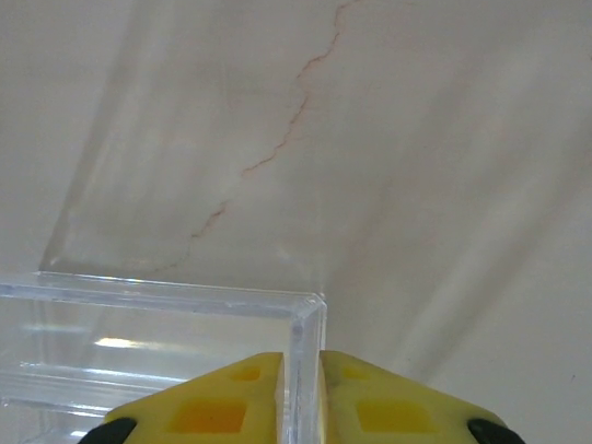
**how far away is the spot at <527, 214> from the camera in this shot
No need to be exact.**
Looks like 13 cm.

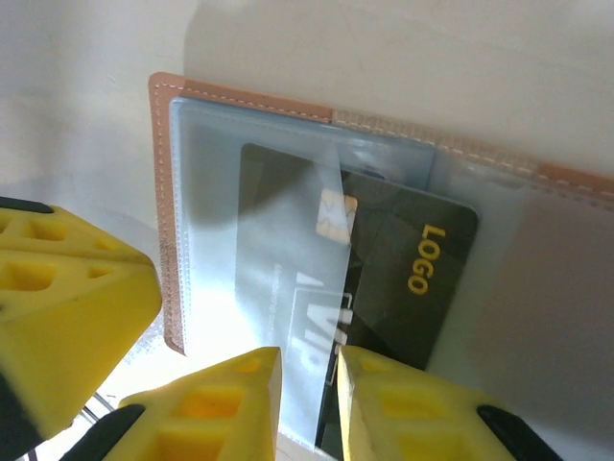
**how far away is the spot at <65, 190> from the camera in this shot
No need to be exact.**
Looks like 17 cm.

